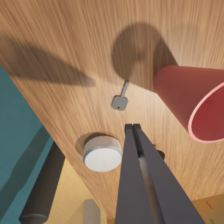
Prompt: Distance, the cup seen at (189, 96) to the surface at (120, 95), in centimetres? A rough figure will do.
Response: Somewhere around 11 centimetres.

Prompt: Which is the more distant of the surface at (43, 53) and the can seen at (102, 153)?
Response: That would be the can seen at (102, 153).

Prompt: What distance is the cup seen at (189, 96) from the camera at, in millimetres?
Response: Roughly 109 millimetres.

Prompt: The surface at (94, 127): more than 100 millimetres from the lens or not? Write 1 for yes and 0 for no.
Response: 1

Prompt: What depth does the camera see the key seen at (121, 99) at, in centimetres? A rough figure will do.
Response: Looks like 20 centimetres.

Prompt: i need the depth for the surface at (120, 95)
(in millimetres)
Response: Roughly 204 millimetres from the viewpoint.

